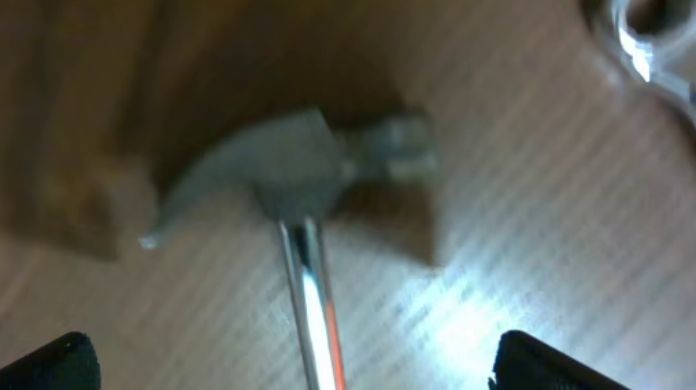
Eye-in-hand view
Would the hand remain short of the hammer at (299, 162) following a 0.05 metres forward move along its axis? no
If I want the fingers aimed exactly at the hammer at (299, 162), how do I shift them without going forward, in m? That's 0.003 metres right and 0.039 metres up.
